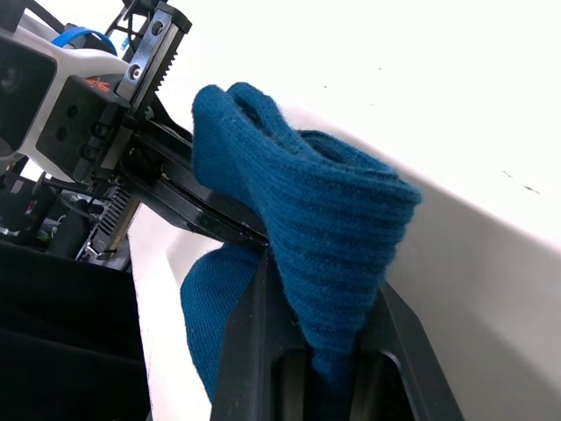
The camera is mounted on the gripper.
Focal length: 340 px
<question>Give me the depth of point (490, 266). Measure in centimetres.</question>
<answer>8.4</answer>
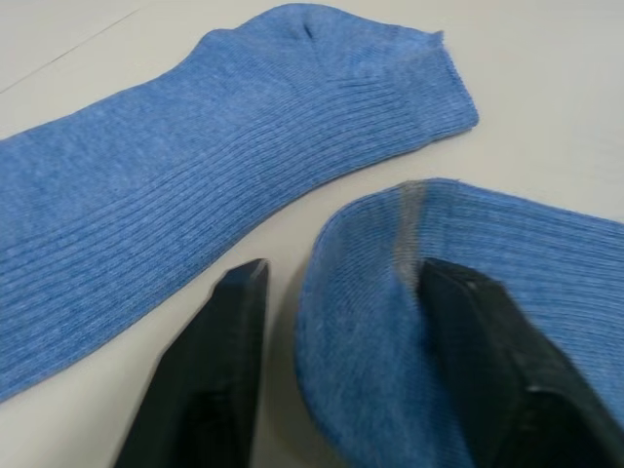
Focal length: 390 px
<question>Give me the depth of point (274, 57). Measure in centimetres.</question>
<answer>14.5</answer>
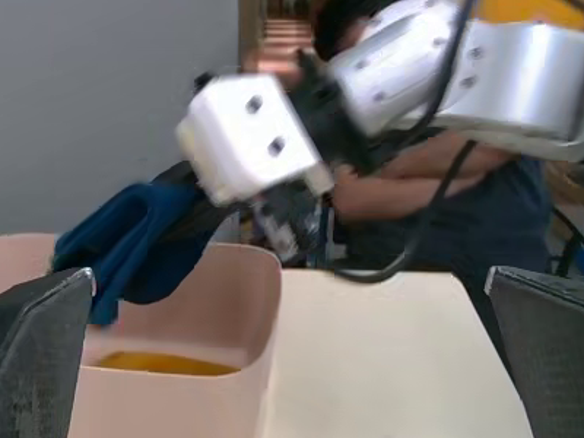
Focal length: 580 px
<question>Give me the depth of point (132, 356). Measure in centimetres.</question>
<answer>36.7</answer>
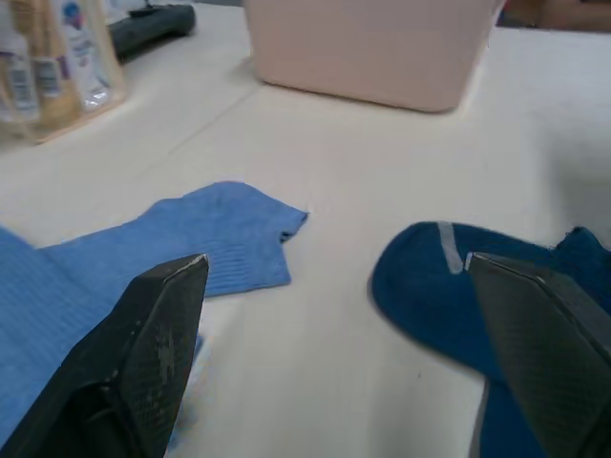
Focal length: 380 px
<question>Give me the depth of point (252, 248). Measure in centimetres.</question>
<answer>21.6</answer>
